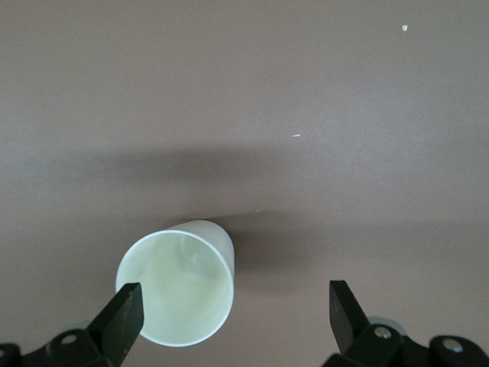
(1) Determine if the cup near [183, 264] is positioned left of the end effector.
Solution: yep
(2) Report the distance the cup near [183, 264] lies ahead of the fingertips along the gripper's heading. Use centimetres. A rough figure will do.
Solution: Looks like 12 cm.
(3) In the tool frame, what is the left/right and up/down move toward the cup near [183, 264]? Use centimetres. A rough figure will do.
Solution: You'd move 5 cm to the left and 4 cm down.
